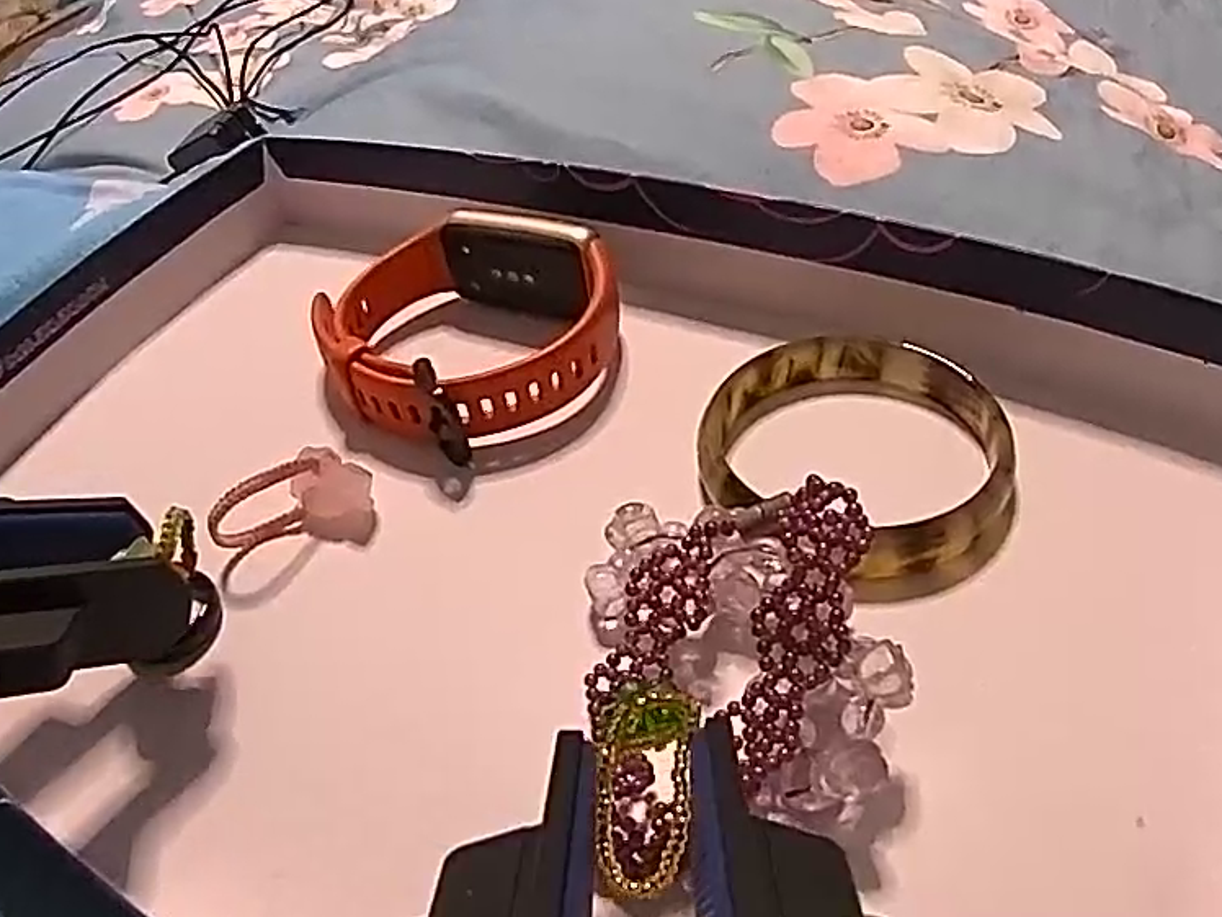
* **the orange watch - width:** 7 cm
